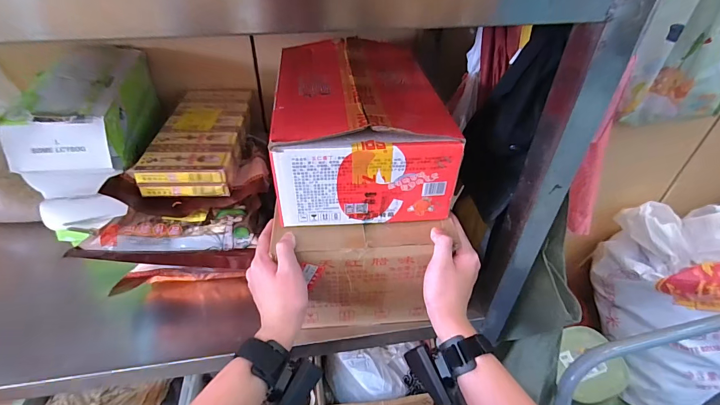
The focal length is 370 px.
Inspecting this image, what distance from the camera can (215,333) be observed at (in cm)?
57.1

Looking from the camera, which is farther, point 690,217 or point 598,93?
point 690,217

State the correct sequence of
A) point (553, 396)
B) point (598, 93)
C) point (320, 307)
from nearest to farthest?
point (598, 93) → point (320, 307) → point (553, 396)

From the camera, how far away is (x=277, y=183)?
0.409 m

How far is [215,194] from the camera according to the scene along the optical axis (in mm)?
526

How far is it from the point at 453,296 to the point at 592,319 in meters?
1.294

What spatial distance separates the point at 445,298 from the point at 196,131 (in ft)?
1.469

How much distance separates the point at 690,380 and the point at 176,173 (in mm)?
1583

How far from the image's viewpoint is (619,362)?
119.3cm

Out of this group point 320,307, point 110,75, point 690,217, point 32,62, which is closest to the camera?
point 320,307

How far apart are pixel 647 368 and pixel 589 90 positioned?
4.278ft

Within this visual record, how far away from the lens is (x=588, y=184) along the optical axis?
3.022 feet

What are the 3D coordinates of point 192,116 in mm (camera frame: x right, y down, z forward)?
(-280, -145, 617)

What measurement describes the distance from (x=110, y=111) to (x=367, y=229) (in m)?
0.388

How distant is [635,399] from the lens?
4.066 feet

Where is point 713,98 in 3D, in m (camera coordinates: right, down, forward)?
(0.831, -0.244, 0.864)

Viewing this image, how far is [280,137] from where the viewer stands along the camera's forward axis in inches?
14.99

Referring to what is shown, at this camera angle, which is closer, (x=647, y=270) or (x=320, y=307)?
(x=320, y=307)

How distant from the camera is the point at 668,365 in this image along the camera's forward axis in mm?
1178

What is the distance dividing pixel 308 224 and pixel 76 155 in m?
0.332

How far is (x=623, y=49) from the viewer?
0.297 metres

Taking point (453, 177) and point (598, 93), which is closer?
point (598, 93)

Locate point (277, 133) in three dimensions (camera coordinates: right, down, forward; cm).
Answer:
(-8.7, -7.4, 39.0)
